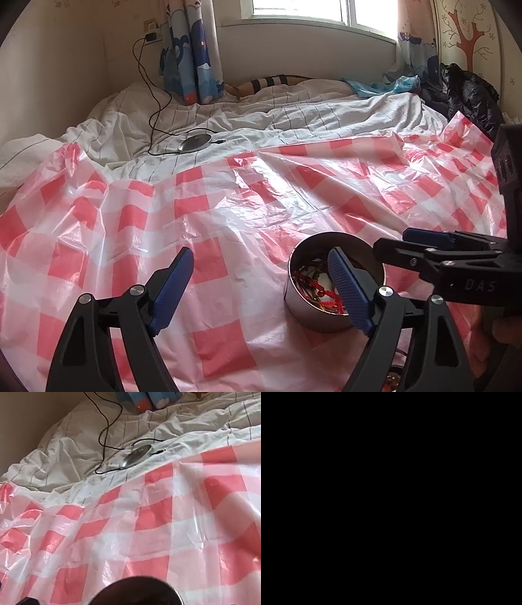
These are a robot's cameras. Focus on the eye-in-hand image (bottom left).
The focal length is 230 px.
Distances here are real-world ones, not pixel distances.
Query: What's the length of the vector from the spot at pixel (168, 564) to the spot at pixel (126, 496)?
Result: Roughly 196 millimeters in a straight line.
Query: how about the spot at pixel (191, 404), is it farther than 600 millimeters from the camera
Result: yes
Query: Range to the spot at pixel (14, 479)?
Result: Estimated at 590 millimeters.
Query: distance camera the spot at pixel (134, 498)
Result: Roughly 393 millimeters.
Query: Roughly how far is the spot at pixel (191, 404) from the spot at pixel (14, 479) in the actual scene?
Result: About 610 millimeters apart.
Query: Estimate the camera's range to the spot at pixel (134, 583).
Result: The depth is 188 millimeters.
